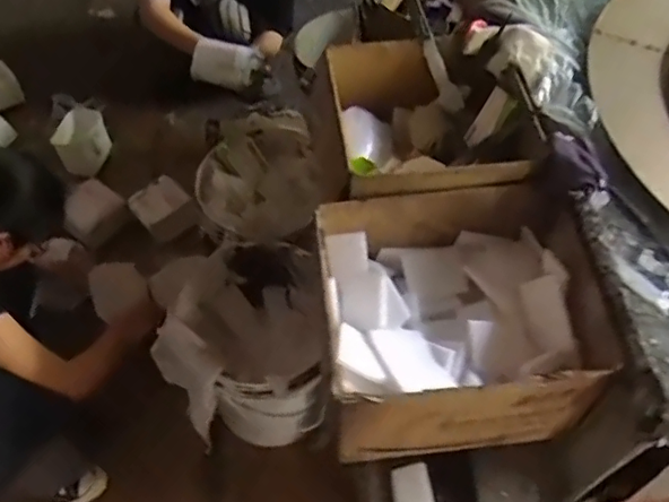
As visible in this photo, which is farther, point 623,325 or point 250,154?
point 250,154

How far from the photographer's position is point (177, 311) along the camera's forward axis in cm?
123.2

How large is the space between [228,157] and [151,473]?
28.38 inches

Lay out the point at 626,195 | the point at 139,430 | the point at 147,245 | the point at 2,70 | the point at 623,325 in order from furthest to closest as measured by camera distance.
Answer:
the point at 2,70 > the point at 147,245 > the point at 139,430 > the point at 626,195 > the point at 623,325

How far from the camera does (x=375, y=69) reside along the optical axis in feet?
3.69

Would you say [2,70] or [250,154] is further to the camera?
[2,70]

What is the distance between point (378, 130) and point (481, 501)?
2.087 feet

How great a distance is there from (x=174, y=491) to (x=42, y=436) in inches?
12.01

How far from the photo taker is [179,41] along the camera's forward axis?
164.8 centimetres

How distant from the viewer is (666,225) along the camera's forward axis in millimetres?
866

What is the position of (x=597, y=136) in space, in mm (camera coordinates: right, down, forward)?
(389, -170, 940)

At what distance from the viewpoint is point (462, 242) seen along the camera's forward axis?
102.4cm

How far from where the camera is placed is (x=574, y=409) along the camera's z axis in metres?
0.86

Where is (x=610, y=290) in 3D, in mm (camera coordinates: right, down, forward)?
(361, 51, 829)

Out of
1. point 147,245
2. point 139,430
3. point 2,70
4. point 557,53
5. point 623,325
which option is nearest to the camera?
point 623,325

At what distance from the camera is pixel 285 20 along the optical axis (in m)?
1.76

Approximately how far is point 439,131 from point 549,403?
19.67 inches

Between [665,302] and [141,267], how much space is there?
1.24 m

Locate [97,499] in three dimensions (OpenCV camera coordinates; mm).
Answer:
(-502, 526, 1346)

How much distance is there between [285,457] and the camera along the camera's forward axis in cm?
136.0

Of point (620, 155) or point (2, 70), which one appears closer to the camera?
point (620, 155)

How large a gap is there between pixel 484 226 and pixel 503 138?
15.8 cm

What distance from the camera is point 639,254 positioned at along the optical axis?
853mm
